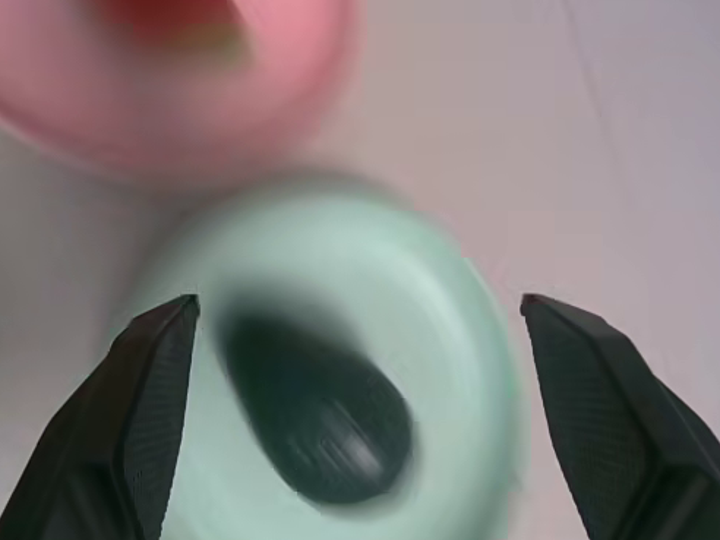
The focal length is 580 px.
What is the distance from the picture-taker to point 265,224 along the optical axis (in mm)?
232

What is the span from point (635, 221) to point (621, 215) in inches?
0.56

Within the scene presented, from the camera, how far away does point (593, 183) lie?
35.0cm

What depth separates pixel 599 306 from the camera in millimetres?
331

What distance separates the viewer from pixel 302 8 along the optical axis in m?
0.259

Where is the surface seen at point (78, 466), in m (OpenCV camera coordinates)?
(-0.038, 0.027, 0.075)

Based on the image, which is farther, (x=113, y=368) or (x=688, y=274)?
(x=688, y=274)

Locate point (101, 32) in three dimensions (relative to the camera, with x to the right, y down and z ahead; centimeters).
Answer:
(-9.7, -8.9, 20.9)

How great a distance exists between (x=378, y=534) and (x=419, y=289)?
10.5cm

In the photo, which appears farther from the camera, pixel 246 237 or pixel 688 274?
pixel 688 274

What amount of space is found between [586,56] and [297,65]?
0.208m

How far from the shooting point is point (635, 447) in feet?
0.280

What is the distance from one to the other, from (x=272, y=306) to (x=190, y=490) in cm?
7.4

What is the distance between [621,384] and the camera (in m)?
0.093

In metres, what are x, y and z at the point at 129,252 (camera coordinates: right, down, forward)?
(-0.084, -0.007, 0.204)

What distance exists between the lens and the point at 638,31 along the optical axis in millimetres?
397

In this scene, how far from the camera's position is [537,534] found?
277 millimetres

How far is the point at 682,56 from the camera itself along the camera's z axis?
414mm

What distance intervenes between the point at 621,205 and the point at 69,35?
1.020 ft

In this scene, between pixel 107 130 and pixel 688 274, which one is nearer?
pixel 107 130

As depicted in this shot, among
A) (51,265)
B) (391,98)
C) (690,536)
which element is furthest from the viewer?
(391,98)

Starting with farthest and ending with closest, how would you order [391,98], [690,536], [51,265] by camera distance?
[391,98] > [51,265] > [690,536]

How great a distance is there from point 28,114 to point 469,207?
7.87 inches
